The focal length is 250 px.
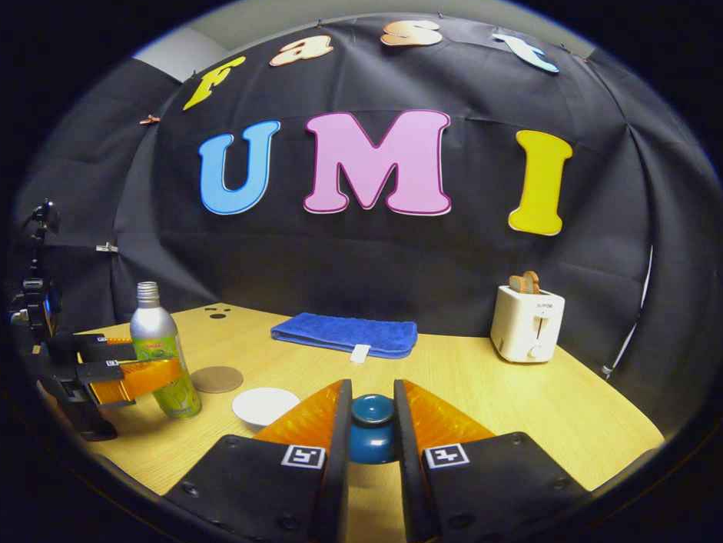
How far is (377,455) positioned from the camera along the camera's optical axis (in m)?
0.08

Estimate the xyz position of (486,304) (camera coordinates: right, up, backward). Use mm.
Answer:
(346, -104, -619)

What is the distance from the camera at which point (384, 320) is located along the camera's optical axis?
2.323 feet

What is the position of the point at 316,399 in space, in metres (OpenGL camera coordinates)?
(-0.025, -0.077, -0.114)

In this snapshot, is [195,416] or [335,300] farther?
[335,300]

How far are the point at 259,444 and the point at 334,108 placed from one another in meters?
0.82

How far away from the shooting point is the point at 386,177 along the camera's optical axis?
0.59 m

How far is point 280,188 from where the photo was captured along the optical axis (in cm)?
67.4

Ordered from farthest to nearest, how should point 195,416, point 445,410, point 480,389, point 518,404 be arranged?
1. point 480,389
2. point 518,404
3. point 195,416
4. point 445,410

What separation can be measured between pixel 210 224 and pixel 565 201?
1.10 m

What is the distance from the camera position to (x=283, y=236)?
0.71 metres

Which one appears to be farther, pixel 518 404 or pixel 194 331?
pixel 194 331

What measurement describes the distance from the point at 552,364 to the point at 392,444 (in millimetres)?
525

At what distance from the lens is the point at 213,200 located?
725 mm

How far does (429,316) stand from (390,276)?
17.2 centimetres

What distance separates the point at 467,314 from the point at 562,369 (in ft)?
1.08

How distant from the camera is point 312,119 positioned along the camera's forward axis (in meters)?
0.60

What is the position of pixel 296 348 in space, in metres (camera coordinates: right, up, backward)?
(-0.156, -0.207, -0.556)

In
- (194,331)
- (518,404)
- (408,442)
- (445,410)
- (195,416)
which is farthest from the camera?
(194,331)

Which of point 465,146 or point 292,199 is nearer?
point 465,146

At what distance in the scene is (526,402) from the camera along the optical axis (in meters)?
0.28

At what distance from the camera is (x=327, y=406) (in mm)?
107

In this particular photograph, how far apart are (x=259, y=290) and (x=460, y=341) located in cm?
65.1
